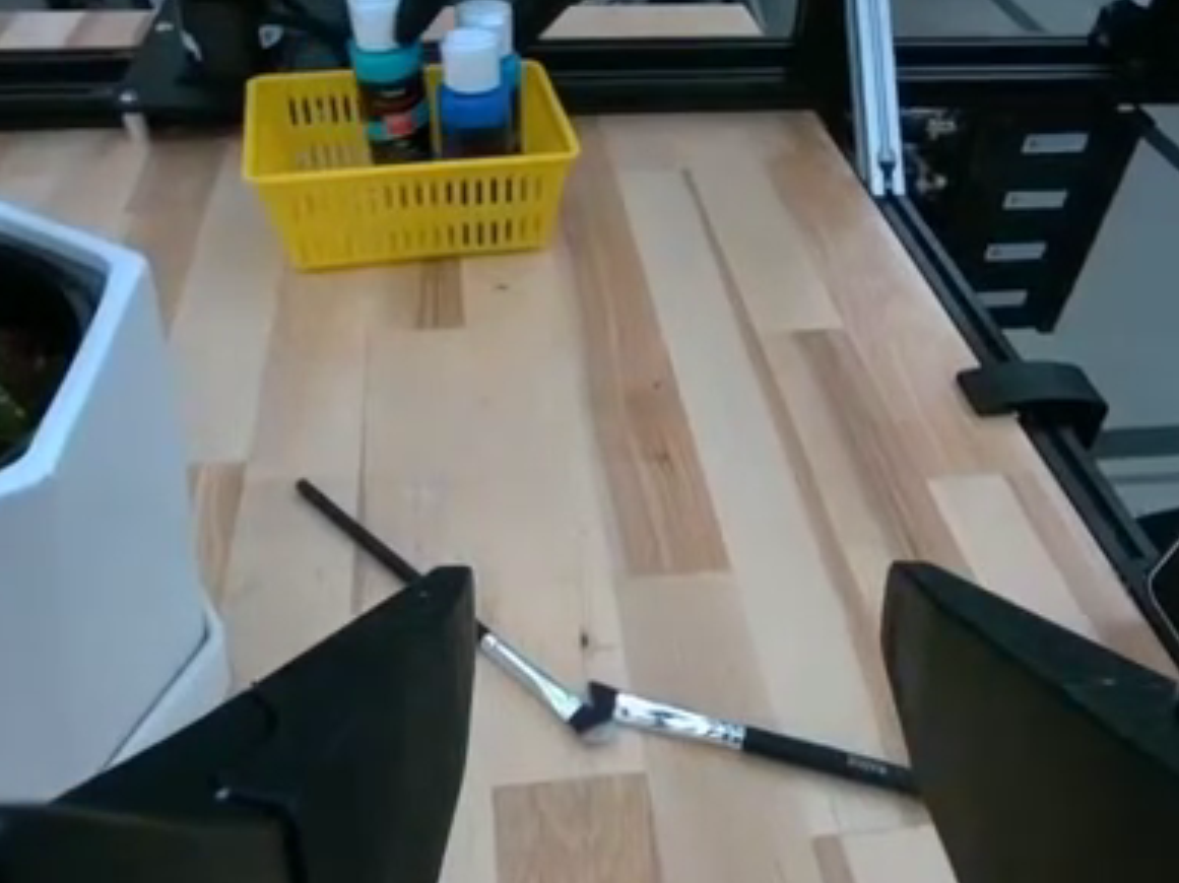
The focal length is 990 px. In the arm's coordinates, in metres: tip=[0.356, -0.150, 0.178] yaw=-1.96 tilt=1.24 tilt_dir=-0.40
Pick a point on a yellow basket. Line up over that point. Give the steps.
Yellow basket: pixel (361, 214)
Spot straight below the gripper: below the image
Offset right in the image ≈ -0.122 m
Offset up in the image ≈ 0.350 m
Image right, in the arm's axes = (cos(yaw), sin(yaw)) = (cos(-1.96), sin(-1.96)) = (-0.379, -0.925)
Image up, in the arm's axes = (-sin(yaw), cos(yaw)) = (0.925, -0.379)
Move = offset right × image right + offset up × image up = -0.122 × (-0.379, -0.925) + 0.350 × (0.925, -0.379) = (0.370, -0.020) m
Goal = tip + move = (0.356, -0.150) + (0.370, -0.020) = (0.726, -0.170) m
Distance to move = √(0.370² + (-0.020)²) = 0.371 m
Lined up before the move (within 0.02 m)? 0.371 ≥ 0.02, so no
